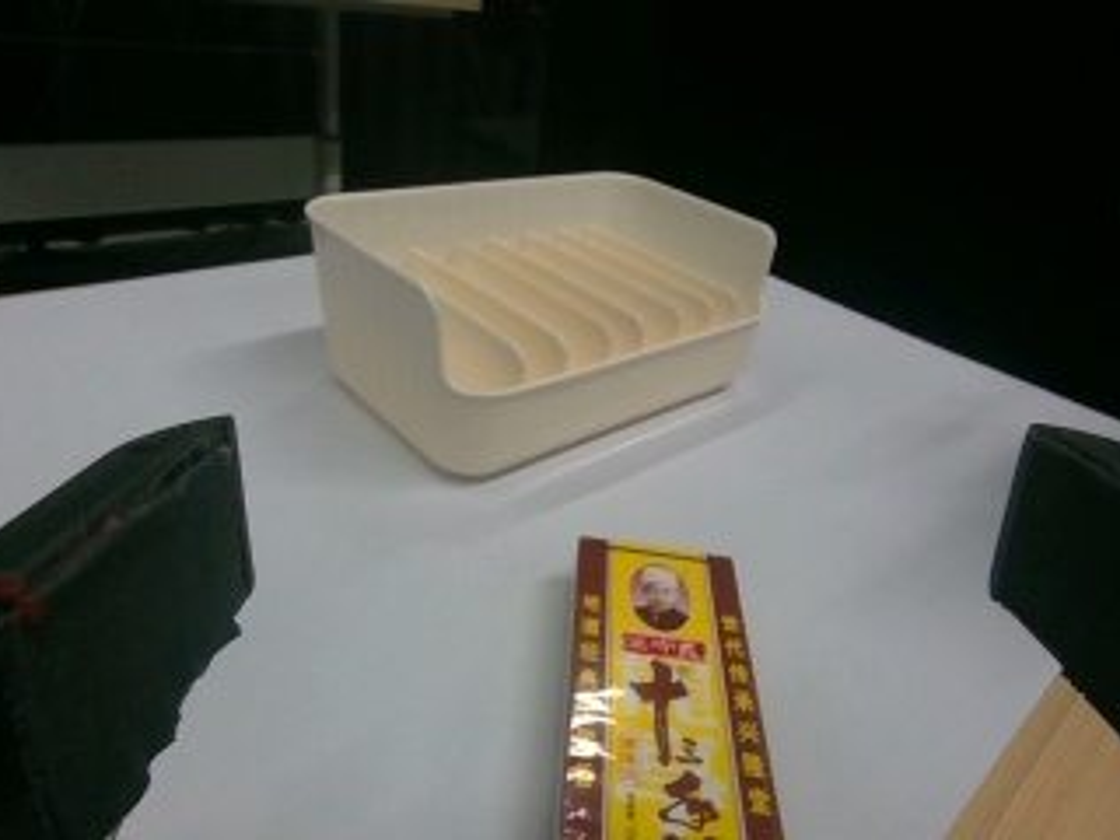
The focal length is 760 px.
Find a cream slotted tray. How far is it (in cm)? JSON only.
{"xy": [547, 302], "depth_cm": 38.2}
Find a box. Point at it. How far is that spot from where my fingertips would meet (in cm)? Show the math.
Where the fingertips would meet: at (614, 471), depth ≈ 11.4 cm
Box: at (670, 775), depth ≈ 20.5 cm
Ahead = object depth − fingertip depth = 20.5 − 11.4 = 9.1 cm
Right of the fingertips ≈ 2.3 cm
Down from the fingertips ≈ 8.8 cm
Distance = √(ahead² + right² + down²) = √(9.1² + 2.3² + 8.8²) = 12.9 cm
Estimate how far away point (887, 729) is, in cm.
25.8
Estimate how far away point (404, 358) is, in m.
0.33
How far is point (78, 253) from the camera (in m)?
1.97
